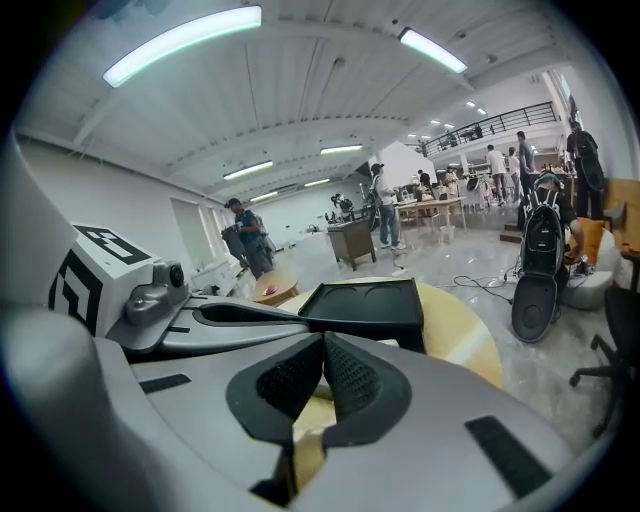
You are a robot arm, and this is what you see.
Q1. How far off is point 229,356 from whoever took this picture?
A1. 6 centimeters

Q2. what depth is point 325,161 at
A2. 424 centimeters

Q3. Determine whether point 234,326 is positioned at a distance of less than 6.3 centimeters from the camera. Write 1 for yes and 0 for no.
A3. 0

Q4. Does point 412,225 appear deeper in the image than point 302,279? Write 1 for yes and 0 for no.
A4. 1

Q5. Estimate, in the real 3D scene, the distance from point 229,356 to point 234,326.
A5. 3 centimeters

